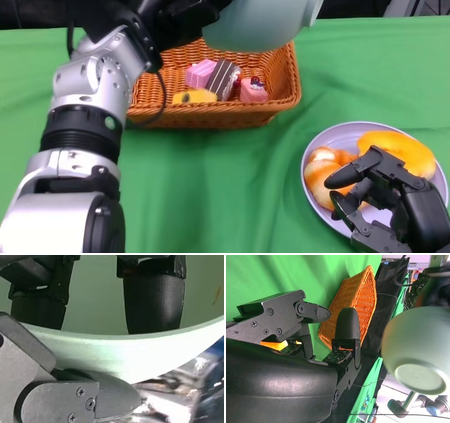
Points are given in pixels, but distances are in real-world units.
Straight-line distance, pixel (166,390) to pixel (133,312)?

Roughly 5266 mm.

Straight-line distance, pixel (221,390) to pixel (48,304)?

Roughly 5866 mm.

Straight-line distance, pixel (157,256) to pixel (195,365)?

Roughly 6074 mm.

From where this photo was taken, how far away is pixel (221,390)?

Roughly 5602 mm.

